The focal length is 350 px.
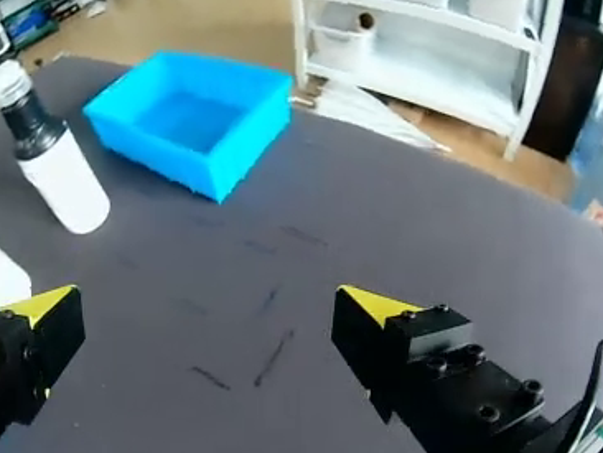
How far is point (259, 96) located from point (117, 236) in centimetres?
25.3

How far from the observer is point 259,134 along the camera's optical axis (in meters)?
0.38

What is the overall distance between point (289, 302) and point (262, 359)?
2.27 inches

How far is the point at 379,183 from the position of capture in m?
0.38

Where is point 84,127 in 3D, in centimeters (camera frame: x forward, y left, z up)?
(45.9, 34.0, 15.1)

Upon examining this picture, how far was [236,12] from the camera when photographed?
2.48 metres

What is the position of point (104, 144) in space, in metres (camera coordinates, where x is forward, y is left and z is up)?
(0.420, 0.272, 0.111)

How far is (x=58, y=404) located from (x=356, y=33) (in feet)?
5.09

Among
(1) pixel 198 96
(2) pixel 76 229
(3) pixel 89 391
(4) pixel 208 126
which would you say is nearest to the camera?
(3) pixel 89 391

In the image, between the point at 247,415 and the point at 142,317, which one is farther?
the point at 142,317

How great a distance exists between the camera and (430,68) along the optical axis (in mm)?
1520

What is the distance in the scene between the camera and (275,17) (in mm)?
2391

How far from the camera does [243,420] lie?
0.812 feet

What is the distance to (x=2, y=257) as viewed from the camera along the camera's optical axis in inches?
9.78

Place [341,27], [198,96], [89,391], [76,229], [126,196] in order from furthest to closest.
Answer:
[341,27] → [198,96] → [126,196] → [76,229] → [89,391]

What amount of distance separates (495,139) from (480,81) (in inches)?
11.68

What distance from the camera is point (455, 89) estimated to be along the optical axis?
142.9cm

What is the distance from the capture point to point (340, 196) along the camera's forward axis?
37.5 cm

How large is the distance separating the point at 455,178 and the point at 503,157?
1.26 metres

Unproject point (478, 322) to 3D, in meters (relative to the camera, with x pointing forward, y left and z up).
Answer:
(0.292, -0.170, -0.094)

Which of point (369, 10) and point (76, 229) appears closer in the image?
point (76, 229)

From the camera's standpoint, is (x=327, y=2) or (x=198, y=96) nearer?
(x=198, y=96)

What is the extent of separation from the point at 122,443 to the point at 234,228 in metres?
0.24
